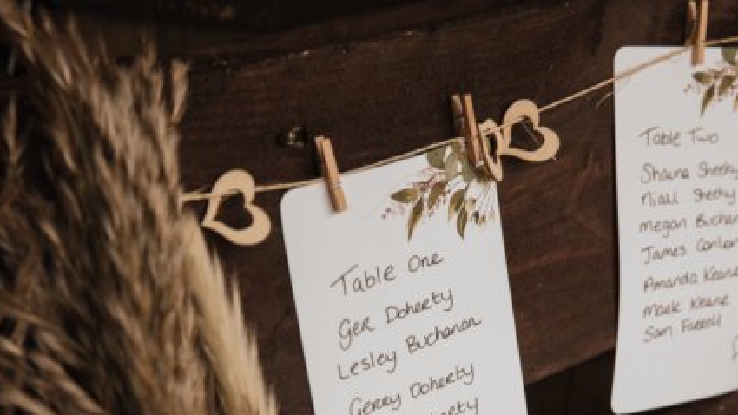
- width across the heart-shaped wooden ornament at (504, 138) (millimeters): 28
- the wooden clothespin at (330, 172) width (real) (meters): 0.006
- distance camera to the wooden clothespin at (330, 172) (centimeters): 68.2
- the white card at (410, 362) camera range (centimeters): 73.2
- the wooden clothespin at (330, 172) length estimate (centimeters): 2.9
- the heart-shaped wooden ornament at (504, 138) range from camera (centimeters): 74.0
